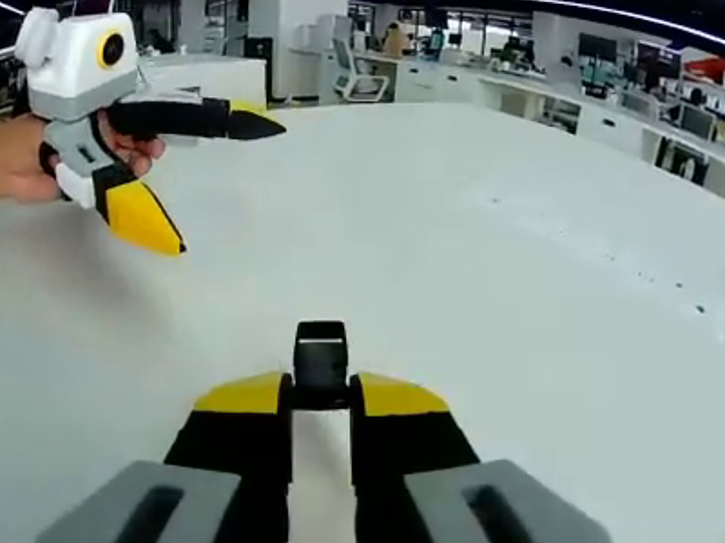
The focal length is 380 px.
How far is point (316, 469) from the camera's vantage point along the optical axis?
0.129 metres

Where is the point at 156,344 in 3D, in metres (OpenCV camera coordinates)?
(-0.100, 0.040, 0.168)

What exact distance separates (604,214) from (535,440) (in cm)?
31.7

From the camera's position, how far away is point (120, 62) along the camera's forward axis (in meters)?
0.195

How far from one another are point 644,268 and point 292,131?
478mm

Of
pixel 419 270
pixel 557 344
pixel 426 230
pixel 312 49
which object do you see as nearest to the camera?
pixel 557 344

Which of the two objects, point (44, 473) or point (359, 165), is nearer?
point (44, 473)

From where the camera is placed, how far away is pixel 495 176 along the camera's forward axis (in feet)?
1.407

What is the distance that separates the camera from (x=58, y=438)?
110 mm

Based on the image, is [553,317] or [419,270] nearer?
[553,317]

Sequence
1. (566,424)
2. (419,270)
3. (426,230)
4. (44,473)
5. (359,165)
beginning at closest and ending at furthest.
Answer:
(44,473)
(566,424)
(419,270)
(426,230)
(359,165)

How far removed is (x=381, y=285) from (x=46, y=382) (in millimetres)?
193

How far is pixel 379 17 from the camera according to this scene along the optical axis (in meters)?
4.935

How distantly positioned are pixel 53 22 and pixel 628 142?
227.6cm

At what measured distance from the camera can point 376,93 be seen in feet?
10.280

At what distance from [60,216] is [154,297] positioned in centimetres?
16.5

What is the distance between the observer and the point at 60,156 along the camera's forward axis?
0.546 ft

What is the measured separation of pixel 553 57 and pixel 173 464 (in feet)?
17.420

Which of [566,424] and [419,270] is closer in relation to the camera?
[566,424]

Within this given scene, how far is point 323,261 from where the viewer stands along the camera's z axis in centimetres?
24.7

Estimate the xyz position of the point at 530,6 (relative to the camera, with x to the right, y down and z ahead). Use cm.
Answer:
(244.1, -347.7, 395.5)

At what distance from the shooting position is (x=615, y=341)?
0.195 m

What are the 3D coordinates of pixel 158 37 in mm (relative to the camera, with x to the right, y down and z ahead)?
(-3022, -3443, 4336)
